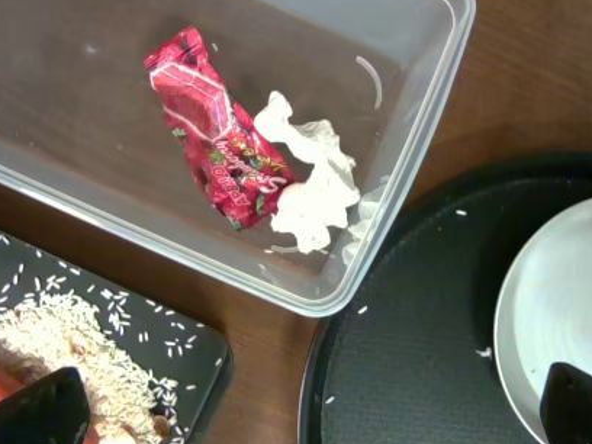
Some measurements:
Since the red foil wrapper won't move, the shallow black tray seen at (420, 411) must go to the left in the image to meet it.
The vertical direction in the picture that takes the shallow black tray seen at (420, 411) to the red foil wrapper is up.
